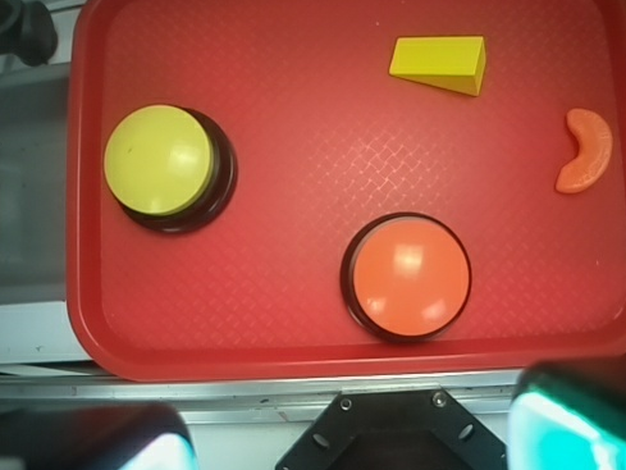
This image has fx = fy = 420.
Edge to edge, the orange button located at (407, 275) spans 7.9 cm.
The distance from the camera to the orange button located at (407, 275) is 25.5 cm.
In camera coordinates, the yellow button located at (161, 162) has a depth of 25.5 cm.
